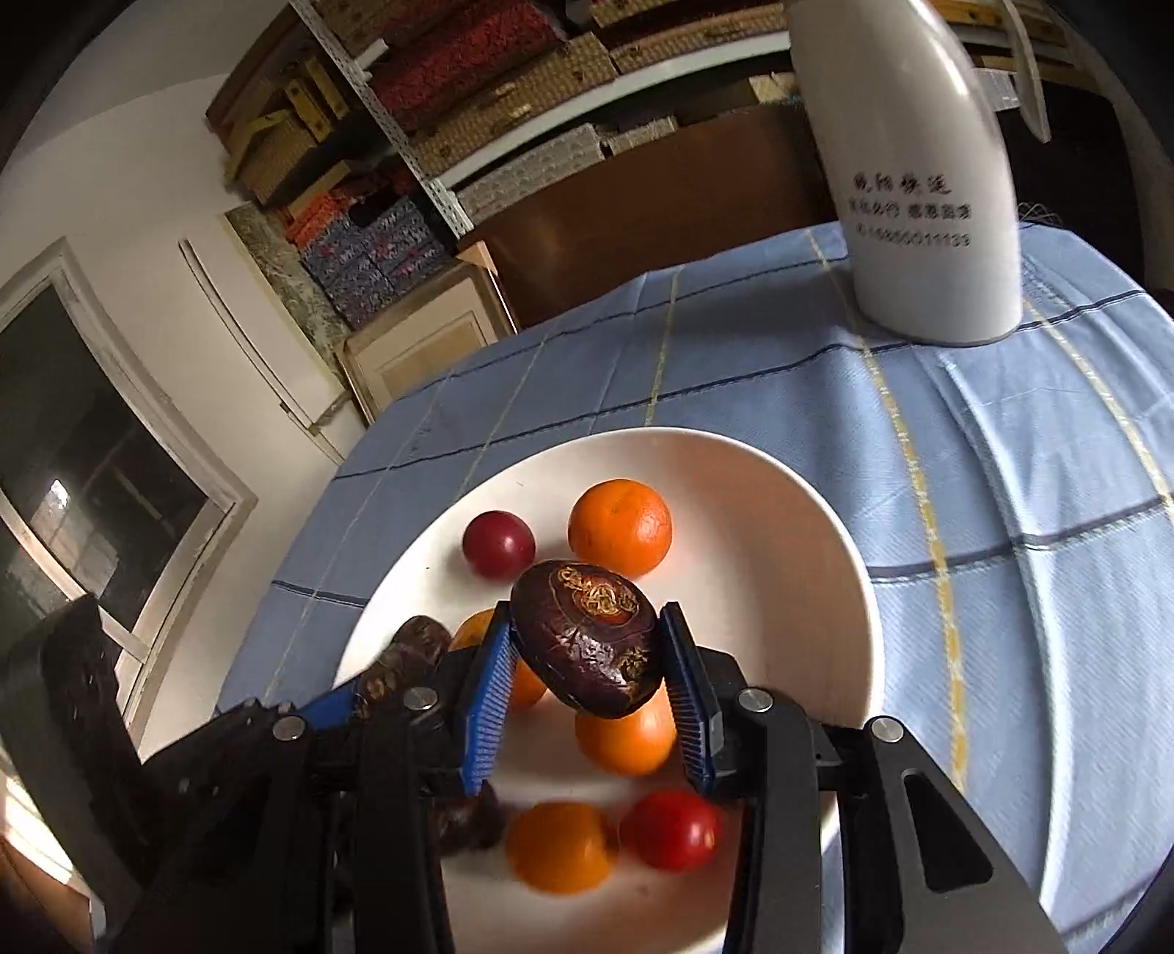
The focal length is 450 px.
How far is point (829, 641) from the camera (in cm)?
13.1
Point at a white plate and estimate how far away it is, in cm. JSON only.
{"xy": [764, 571], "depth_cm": 17.4}
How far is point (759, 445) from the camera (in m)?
0.240
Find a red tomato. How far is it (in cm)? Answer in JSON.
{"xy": [674, 829], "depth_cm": 10.2}
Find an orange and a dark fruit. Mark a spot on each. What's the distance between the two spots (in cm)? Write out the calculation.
Orange: at (621, 525), depth ≈ 18.8 cm
Dark fruit: at (585, 624), depth ≈ 10.7 cm
Gap in the image plane ≈ 2.4 cm
Depth gap = 18.8 - 10.7 = 8.1 cm
Straight-line distance = √(gap in the image plane² + depth gap²) = √(2.4² + 8.1²) = 8.4 cm
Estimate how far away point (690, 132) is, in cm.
72.9
